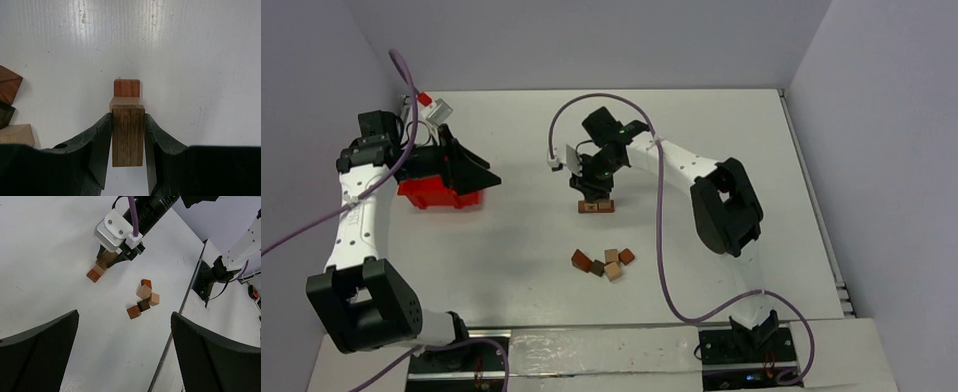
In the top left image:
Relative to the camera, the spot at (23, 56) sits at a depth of 7 inches.
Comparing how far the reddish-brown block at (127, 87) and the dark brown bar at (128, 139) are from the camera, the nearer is the dark brown bar.
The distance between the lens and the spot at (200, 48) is 7 inches.
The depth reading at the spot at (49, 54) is 7 inches.
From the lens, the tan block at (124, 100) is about 7 inches away.
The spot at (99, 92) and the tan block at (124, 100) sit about 2 inches from each other.
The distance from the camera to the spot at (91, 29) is 7 inches.
